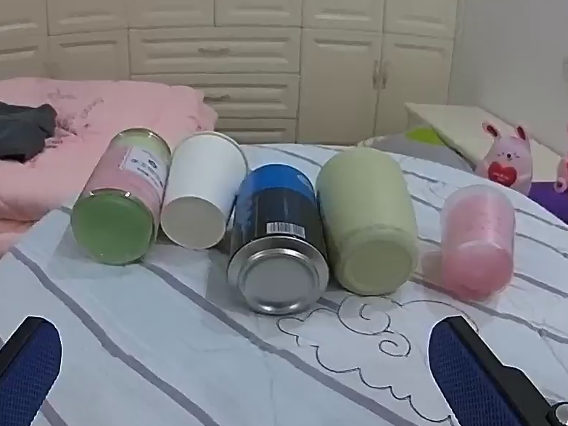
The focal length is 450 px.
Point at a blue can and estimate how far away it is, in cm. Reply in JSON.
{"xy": [278, 265], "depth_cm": 26.8}
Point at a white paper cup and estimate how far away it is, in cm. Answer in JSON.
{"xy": [209, 164], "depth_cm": 37.0}
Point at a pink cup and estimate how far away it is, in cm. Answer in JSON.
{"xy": [475, 216], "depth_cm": 29.6}
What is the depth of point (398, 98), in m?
2.097
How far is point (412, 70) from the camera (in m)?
2.038
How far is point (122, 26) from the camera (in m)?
1.892
